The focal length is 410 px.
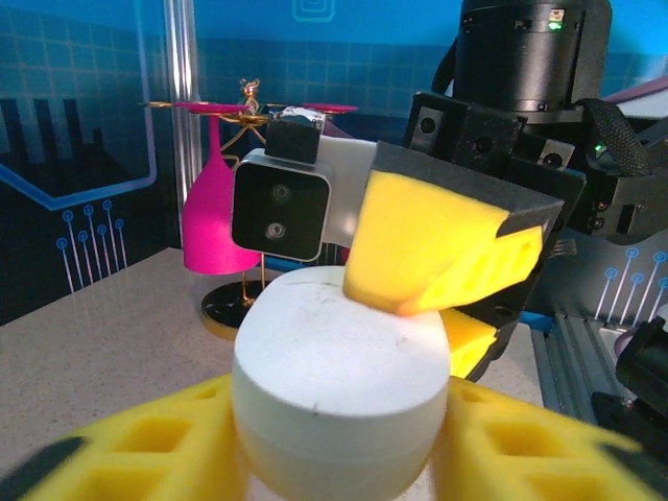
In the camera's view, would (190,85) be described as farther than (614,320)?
Yes

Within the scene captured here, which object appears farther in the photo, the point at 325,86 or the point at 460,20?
the point at 325,86

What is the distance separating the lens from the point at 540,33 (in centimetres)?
17.4

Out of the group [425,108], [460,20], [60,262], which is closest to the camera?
[425,108]

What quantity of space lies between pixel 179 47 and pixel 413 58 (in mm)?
430

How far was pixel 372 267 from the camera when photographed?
8.6 cm

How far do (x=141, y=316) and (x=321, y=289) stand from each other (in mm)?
589

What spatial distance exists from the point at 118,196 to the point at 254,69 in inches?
13.07

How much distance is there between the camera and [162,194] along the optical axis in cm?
81.1

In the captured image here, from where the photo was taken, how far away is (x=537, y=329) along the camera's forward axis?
27.10 inches

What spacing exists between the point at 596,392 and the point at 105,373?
0.589 meters

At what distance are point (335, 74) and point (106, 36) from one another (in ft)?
1.202

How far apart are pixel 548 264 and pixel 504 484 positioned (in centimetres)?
69.6

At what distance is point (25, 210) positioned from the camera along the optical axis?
0.565 meters

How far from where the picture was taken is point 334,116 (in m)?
0.714

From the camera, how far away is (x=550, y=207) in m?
0.099

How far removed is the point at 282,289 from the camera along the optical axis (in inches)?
3.72

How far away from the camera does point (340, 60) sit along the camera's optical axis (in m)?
0.679

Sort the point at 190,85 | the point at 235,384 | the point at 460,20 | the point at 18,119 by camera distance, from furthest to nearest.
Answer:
the point at 190,85 → the point at 18,119 → the point at 460,20 → the point at 235,384

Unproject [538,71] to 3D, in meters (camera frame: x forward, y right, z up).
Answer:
(0.178, 0.091, 0.079)

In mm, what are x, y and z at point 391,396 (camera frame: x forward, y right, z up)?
(68, 10, -24)

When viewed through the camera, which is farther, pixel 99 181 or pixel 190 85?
pixel 190 85

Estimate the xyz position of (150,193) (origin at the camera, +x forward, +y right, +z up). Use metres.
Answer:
(0.781, -0.354, 0.109)
